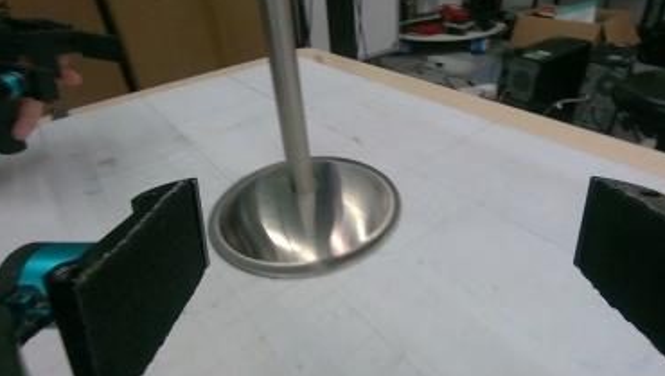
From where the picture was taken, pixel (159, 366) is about 8.2 inches away.
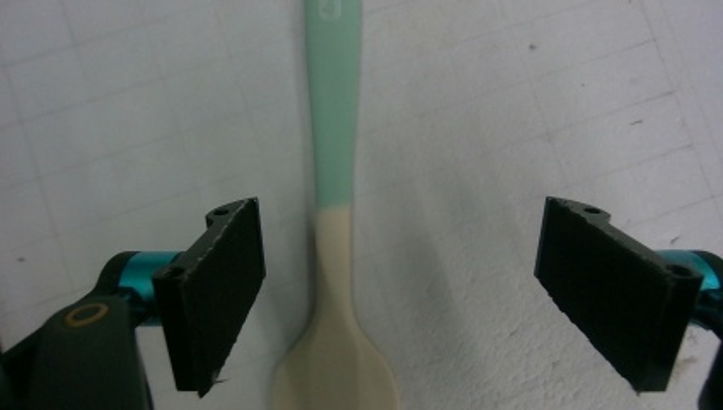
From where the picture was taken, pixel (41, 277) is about 4.7 inches away.
